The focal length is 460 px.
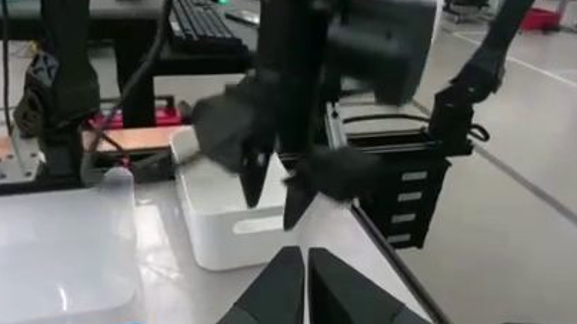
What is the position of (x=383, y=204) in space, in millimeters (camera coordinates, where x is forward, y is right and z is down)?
(771, 155, 71)

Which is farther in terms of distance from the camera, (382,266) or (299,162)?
(382,266)

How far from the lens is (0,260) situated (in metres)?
0.467

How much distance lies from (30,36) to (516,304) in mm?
1692

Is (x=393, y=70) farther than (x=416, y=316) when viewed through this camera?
Yes

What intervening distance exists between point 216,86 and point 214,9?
296 millimetres

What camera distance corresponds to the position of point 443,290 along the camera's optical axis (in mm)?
1682

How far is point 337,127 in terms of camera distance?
0.633m

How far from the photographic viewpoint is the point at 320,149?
38.7cm

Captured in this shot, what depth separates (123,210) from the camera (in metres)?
0.497

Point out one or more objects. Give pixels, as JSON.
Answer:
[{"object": "clear container", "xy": [17, 244]}]

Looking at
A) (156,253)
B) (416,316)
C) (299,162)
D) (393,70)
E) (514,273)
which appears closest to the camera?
(416,316)

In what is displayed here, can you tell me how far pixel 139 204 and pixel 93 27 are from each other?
493 mm

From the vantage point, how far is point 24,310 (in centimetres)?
41.4

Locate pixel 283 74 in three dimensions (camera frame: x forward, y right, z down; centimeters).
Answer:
(35.6, -0.4, -6.6)

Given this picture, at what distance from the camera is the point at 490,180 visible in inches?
95.48

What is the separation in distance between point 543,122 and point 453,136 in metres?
2.808

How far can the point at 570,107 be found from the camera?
3.462m
